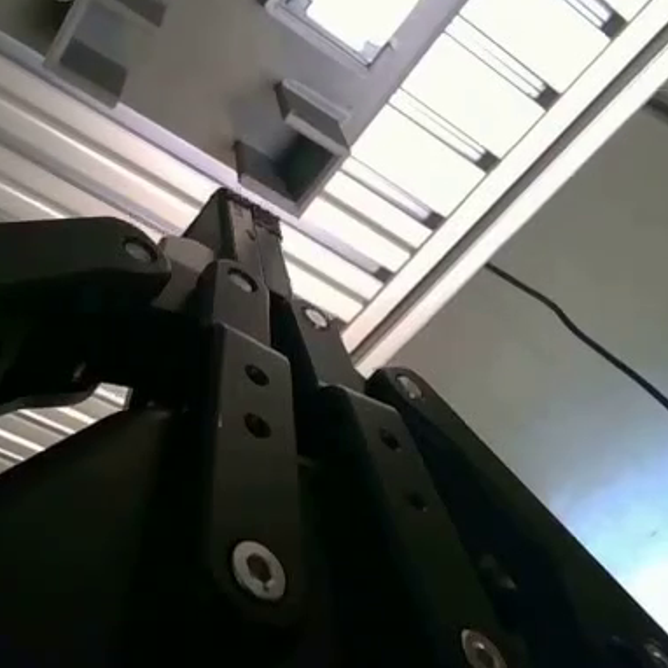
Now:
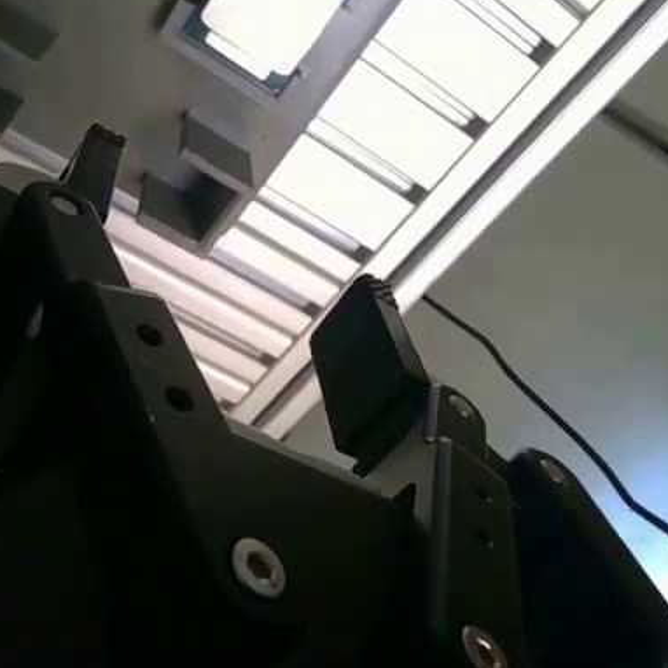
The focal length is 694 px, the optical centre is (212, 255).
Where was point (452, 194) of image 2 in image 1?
[519, 165]
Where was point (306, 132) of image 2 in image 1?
[389, 102]
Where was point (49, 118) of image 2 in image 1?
[152, 87]
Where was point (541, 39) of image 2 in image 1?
[613, 13]
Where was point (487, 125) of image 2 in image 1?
[558, 95]
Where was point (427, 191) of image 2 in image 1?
[498, 159]
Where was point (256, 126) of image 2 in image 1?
[343, 96]
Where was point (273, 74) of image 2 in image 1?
[368, 44]
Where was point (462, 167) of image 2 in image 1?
[531, 137]
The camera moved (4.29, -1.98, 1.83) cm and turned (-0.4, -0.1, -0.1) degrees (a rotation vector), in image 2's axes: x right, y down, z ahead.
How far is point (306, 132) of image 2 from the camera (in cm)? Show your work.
In image 1: (389, 102)
Lens distortion: small
With the camera's turn undone = (389, 102) rotated by (0.4, 0.1, 0.1) degrees = (391, 97)
Parallax in x = 391 - 306 = 85 px
Pixels from centre = 391 - 212 = 179 px
Depth = (focal length * move right - pixels from centre * move ahead) / parallax = (694 * 4.29 - 179 * 1.83) / 85 = (2977.26 - 327.57) / 85 = 2649.69 / 85 = 31.2 cm
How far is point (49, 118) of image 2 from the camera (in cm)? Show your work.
In image 1: (152, 87)
Lens distortion: small
With the camera's turn undone = (152, 87) rotated by (0.4, 0.1, 0.1) degrees = (153, 82)
Parallax in x = 153 - 49 = 104 px
Pixels from centre = 153 - 212 = -59 px
Depth = (focal length * move right - pixels from centre * move ahead) / parallax = (694 * 4.29 - (-59) * 1.83) / 104 = (2977.26 - (-107.97)) / 104 = 3085.23 / 104 = 29.7 cm
